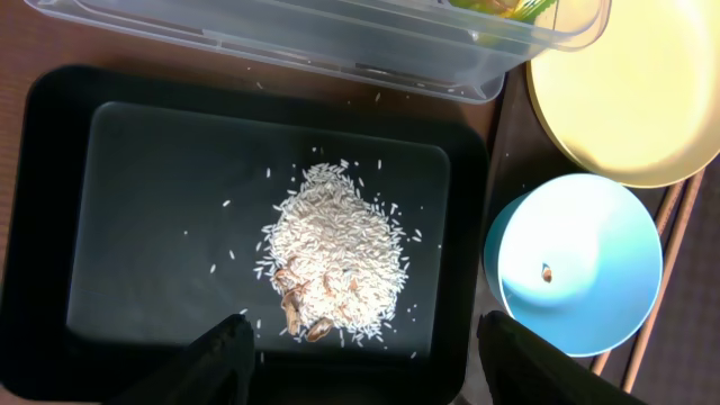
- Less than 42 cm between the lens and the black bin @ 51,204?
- yes
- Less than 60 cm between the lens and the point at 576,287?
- yes
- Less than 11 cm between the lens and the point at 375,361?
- no
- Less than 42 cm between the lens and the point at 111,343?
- yes
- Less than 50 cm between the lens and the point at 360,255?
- yes
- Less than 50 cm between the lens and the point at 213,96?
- yes
